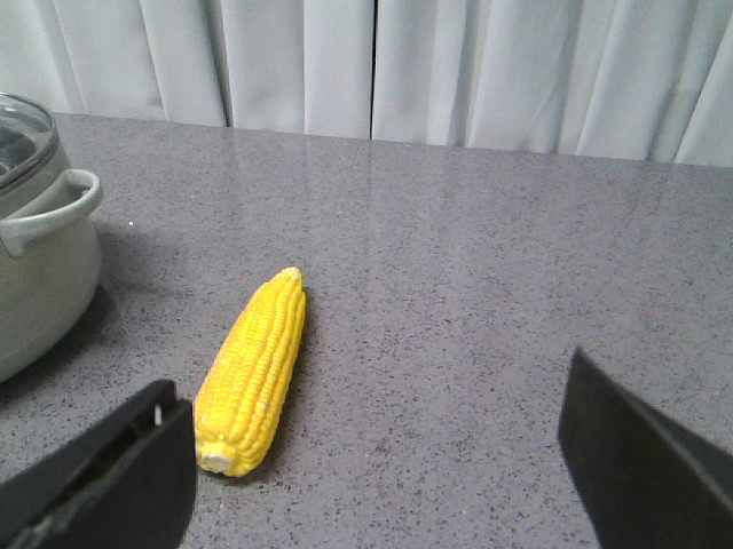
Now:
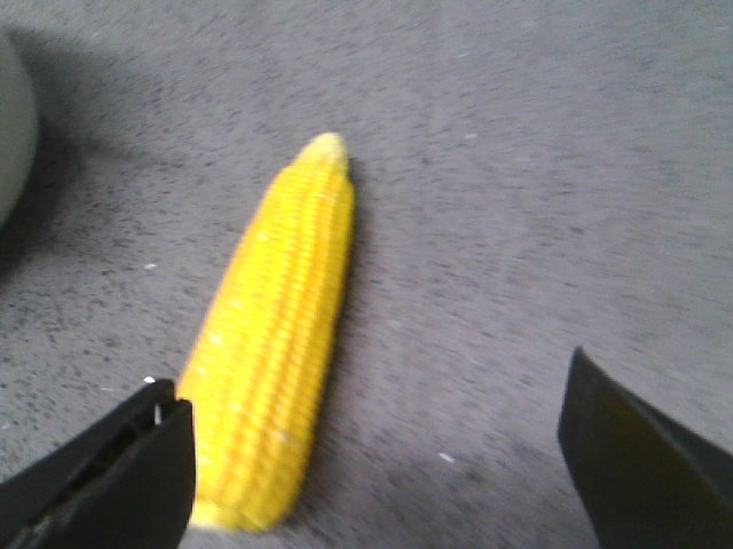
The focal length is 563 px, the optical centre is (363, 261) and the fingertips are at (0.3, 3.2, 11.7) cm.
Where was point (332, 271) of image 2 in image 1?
[293, 333]
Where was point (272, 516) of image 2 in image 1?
[255, 454]
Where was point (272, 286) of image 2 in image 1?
[258, 334]
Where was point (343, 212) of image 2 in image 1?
[300, 304]
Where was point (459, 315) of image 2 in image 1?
[374, 367]
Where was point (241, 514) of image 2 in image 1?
[237, 449]
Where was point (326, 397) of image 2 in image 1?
[287, 412]
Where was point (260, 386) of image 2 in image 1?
[251, 380]
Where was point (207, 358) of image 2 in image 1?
[217, 369]
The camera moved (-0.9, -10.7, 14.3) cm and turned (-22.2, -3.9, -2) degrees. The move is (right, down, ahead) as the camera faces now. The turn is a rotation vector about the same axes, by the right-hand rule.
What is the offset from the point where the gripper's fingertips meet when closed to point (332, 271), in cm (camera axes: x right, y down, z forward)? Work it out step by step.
In image 1: (293, 333)
Lens distortion: small
Corrected for the turn = (293, 333) rotated by (22.2, 3.9, 2) degrees = (332, 109)
Shift in y = 109 - 271 = -162 px
Pixels from centre = 109 - 261 = -152 px
Depth = (focal length * move down - pixels from centre * move ahead) / shift = (563 * (-10.7) - (-152) * 14.3) / (-162) = (-6024.1 - (-2173.6)) / (-162) = -3850.5 / (-162) = 23.8 cm
Right of the camera = (x - centre x) * depth / focal length = (332 - 363) * 23.8 / 563 = -1.3 cm
Down from the camera = (y - centre y) * depth / focal length = (271 - 261) * 23.8 / 563 = 0.4 cm
Offset = (right, down, depth) - fingertips = (-1.3, 0.4, 23.8) - (0.3, 3.2, 11.7) = (-1.6, -2.8, 12.1) cm
Would the fingertips close on that exact spot? no
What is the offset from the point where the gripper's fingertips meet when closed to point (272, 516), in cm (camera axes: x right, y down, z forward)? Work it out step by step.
In image 1: (255, 454)
Lens distortion: small
Corrected for the turn = (255, 454) rotated by (22.2, 3.9, 2) degrees = (297, 225)
Shift in y = 225 - 516 = -291 px
Pixels from centre = 225 - 261 = -36 px
Depth = (focal length * move down - pixels from centre * move ahead) / shift = (563 * (-10.7) - (-36) * 14.3) / (-291) = (-6024.1 - (-514.8)) / (-291) = -5509.3 / (-291) = 18.9 cm
Right of the camera = (x - centre x) * depth / focal length = (272 - 363) * 18.9 / 563 = -3.1 cm
Down from the camera = (y - centre y) * depth / focal length = (516 - 261) * 18.9 / 563 = 8.6 cm
Offset = (right, down, depth) - fingertips = (-3.1, 8.6, 18.9) - (0.3, 3.2, 11.7) = (-3.4, 5.4, 7.2) cm
Would the fingertips close on that exact spot? no
